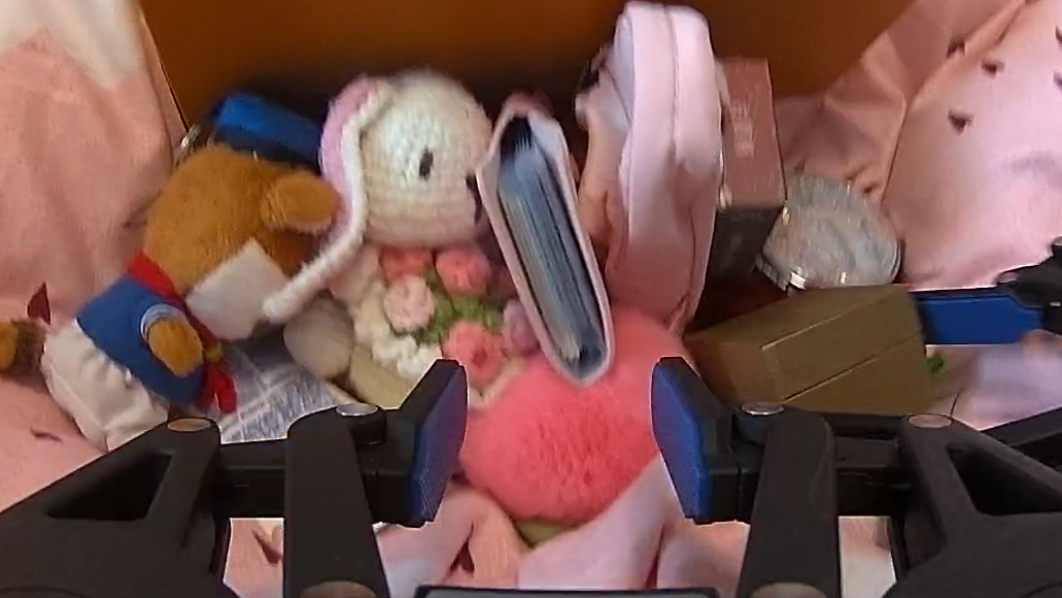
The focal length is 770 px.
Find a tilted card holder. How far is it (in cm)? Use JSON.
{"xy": [547, 250], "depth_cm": 21.0}
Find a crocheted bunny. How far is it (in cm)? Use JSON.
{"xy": [418, 167], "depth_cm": 22.5}
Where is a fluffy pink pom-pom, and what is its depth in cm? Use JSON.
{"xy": [562, 435], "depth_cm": 21.3}
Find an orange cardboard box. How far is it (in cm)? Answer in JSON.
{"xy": [521, 12], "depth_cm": 24.3}
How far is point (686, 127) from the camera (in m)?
0.205
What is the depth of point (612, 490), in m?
0.209
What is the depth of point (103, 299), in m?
0.201
